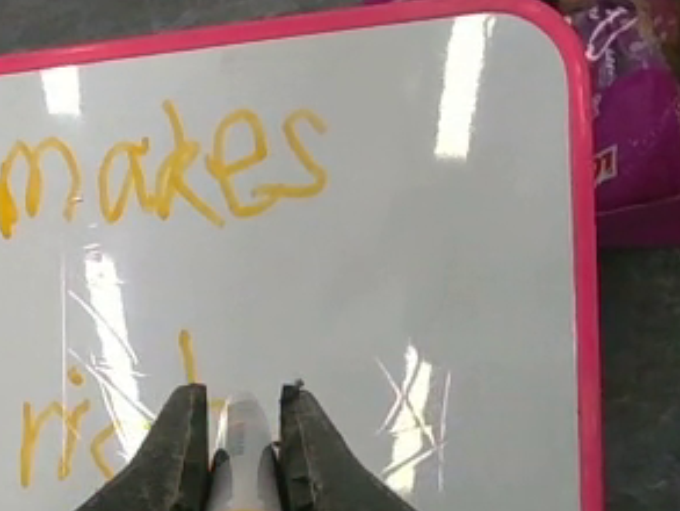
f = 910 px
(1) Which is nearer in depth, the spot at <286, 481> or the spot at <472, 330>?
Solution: the spot at <286, 481>
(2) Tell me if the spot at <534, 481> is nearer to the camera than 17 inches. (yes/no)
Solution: yes
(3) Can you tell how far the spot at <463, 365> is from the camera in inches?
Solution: about 10.2 inches
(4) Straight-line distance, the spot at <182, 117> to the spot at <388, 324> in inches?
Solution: about 3.4 inches
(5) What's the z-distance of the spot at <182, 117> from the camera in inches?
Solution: about 10.7 inches
